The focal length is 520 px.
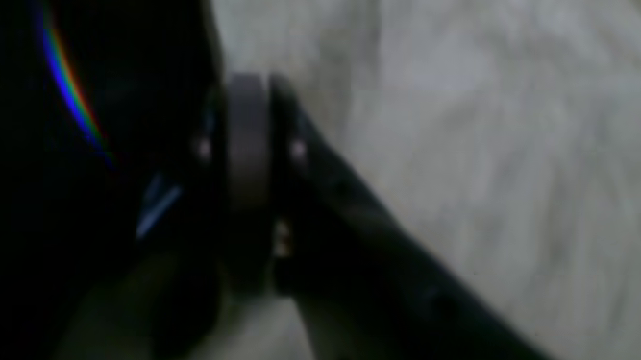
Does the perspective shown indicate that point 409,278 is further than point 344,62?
No

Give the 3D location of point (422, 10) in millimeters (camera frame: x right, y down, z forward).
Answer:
(26, -45, 138)

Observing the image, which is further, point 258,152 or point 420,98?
point 420,98

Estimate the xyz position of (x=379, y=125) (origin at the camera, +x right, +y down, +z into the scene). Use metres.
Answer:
(0.014, -0.014, 0.134)

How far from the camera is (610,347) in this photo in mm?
153

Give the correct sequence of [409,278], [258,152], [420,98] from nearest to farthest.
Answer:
[409,278]
[258,152]
[420,98]

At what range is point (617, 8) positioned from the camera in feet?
0.566

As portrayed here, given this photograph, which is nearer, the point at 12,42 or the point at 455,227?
the point at 12,42

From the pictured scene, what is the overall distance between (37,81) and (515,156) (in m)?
0.121

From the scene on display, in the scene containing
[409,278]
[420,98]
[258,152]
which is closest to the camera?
[409,278]

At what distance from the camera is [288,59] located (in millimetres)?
123

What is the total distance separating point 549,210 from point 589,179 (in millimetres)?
17

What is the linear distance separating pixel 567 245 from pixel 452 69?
56 millimetres

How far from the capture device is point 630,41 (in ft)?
0.568

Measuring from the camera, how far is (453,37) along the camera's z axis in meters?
0.143

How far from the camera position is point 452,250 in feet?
0.461

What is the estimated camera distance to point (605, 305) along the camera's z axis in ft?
0.507

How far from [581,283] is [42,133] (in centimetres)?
14.0

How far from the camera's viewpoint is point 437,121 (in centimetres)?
14.1

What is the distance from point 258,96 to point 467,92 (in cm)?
6.9

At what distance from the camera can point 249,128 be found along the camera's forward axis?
0.096 meters

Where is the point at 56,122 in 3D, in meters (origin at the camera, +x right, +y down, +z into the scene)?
(-0.052, -0.011, 0.097)
